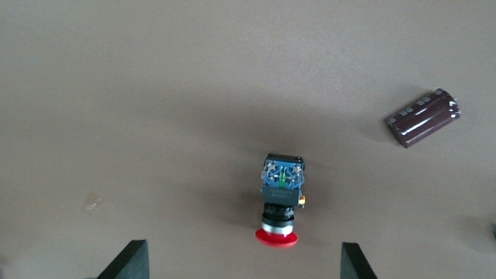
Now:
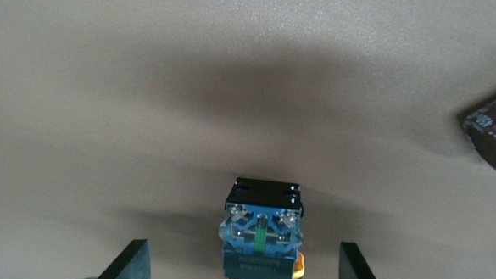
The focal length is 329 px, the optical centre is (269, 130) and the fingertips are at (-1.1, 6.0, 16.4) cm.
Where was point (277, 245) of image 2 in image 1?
[291, 183]
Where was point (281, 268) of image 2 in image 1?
[292, 195]
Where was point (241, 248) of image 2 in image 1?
[272, 185]
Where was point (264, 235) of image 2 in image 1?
[284, 177]
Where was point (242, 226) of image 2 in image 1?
[273, 173]
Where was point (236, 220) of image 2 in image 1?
[270, 169]
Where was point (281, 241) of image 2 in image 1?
[293, 181]
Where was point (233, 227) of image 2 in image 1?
[268, 173]
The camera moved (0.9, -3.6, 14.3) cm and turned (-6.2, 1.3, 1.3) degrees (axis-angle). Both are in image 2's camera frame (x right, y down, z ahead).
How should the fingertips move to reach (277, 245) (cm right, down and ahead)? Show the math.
Same point in image 1: (291, 183)
Lens distortion: small
Corrected for the turn = (291, 183) rotated by (6.2, -1.3, -1.3) degrees = (284, 146)
Parallax in y = 146 - 245 = -99 px
Pixels from centre = 146 - 130 = 16 px
Depth = (focal length * move down - pixels from centre * move ahead) / parallax = (329 * (-3.6) - 16 * 14.3) / (-99) = (-1184.4 - 228.8) / (-99) = -1413.2 / (-99) = 14.3 cm
Right of the camera = (x - centre x) * depth / focal length = (277 - 269) * 14.3 / 329 = 0.3 cm
Down from the camera = (y - centre y) * depth / focal length = (245 - 130) * 14.3 / 329 = 5.0 cm
From the fingertips = (right, down, depth) - fingertips = (0.3, 5.0, 14.3) - (-1.1, 6.0, 16.4) = (1.4, -1.0, -2.1) cm
Between the fingers? maybe
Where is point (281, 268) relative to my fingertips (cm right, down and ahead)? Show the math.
Same point in image 1: (292, 195)
Lens distortion: small
Corrected for the turn = (292, 195) rotated by (6.2, -1.3, -1.3) degrees = (285, 158)
Parallax in y = 158 - 268 = -110 px
Pixels from centre = 158 - 130 = 28 px
Depth = (focal length * move down - pixels from centre * move ahead) / parallax = (329 * (-3.6) - 28 * 14.3) / (-110) = (-1184.4 - 400.4) / (-110) = -1584.8 / (-110) = 14.4 cm
Right of the camera = (x - centre x) * depth / focal length = (281 - 269) * 14.4 / 329 = 0.5 cm
Down from the camera = (y - centre y) * depth / focal length = (268 - 130) * 14.4 / 329 = 6.0 cm
From the fingertips = (right, down, depth) - fingertips = (0.5, 6.0, 14.4) - (-1.1, 6.0, 16.4) = (1.6, 0.0, -2.0) cm
Between the fingers? yes
